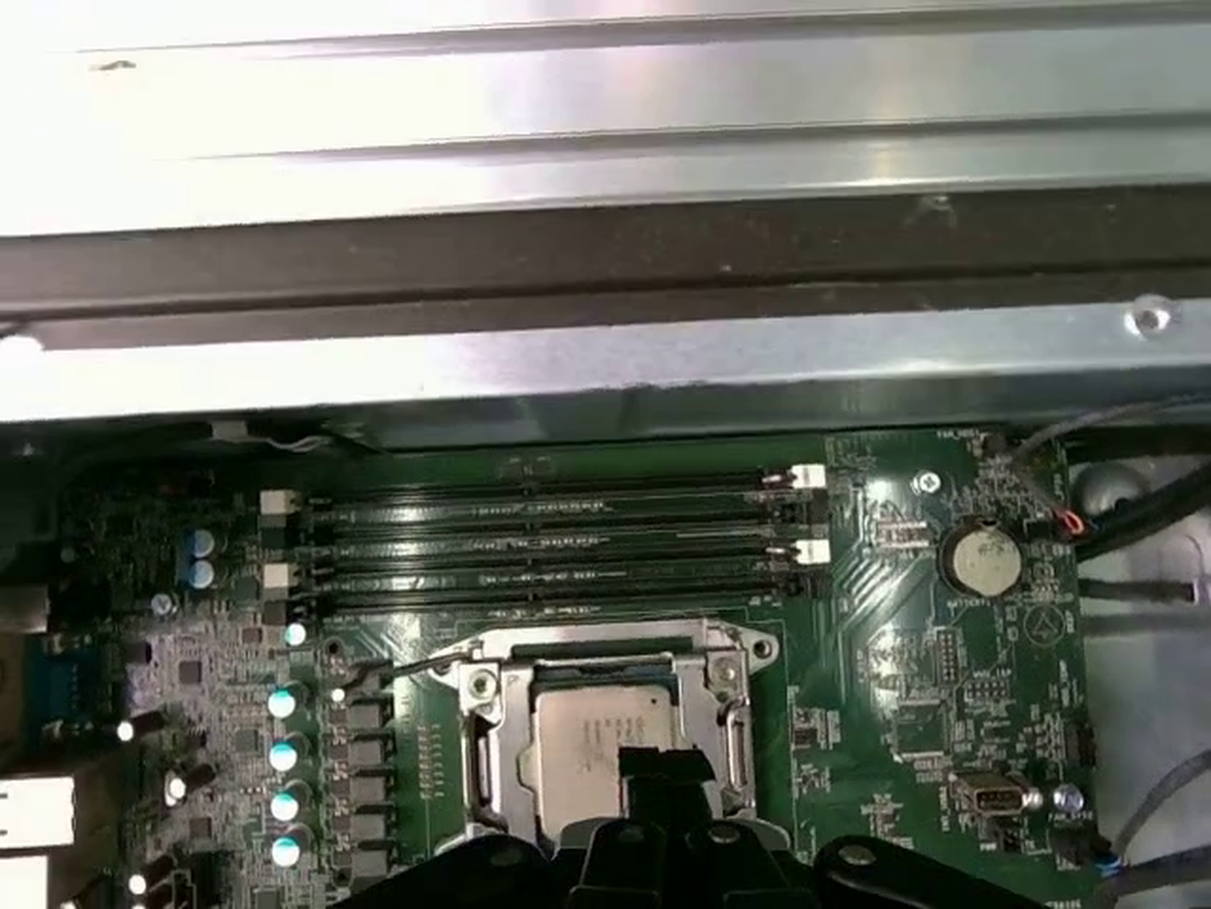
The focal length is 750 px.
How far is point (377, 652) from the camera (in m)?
0.22
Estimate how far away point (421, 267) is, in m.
0.07
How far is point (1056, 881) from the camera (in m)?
0.22
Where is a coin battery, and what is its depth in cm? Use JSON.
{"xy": [982, 557], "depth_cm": 21.6}
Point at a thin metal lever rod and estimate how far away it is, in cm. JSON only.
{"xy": [388, 667], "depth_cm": 21.8}
